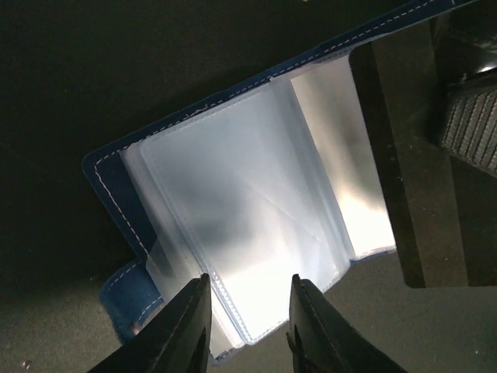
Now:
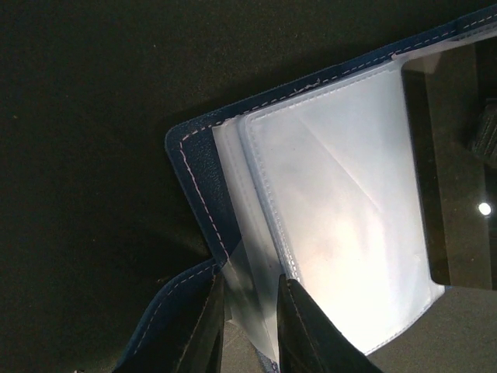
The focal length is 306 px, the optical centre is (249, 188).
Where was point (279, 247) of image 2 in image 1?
[190, 241]
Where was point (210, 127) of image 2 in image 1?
[118, 151]
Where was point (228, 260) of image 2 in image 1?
[148, 257]
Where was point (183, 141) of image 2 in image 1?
[97, 165]
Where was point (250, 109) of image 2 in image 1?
[151, 134]
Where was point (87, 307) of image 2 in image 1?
[28, 307]
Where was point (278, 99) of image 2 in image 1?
[173, 124]
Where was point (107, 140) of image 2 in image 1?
[33, 168]
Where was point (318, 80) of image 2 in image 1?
[205, 105]
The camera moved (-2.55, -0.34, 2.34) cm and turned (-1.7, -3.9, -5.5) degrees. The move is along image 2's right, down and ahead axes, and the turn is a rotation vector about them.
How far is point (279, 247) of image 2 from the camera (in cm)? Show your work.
In image 1: (190, 241)
Lens distortion: small
Without the rotation = (190, 241) rotated by (1.7, 3.9, 5.5) degrees = (207, 226)
Disparity in x = 207 - 279 = -72 px
Pixels from centre = 207 - 249 = -42 px
Depth = (focal length · move right - pixels from centre · move ahead) / disparity = (306 · (-2.55) - (-42) · 2.34) / (-72) = (-780.3 - (-98.28)) / (-72) = -682.02 / (-72) = 9.5 cm
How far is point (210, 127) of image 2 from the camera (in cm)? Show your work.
In image 1: (118, 151)
Lens distortion: small
Without the rotation = (118, 151) rotated by (1.7, 3.9, 5.5) degrees = (146, 132)
Disparity in x = 146 - 210 = -64 px
Pixels from centre = 146 - 249 = -103 px
Depth = (focal length · move right - pixels from centre · move ahead) / disparity = (306 · (-2.55) - (-103) · 2.34) / (-64) = (-780.3 - (-241.02)) / (-64) = -539.28 / (-64) = 8.4 cm
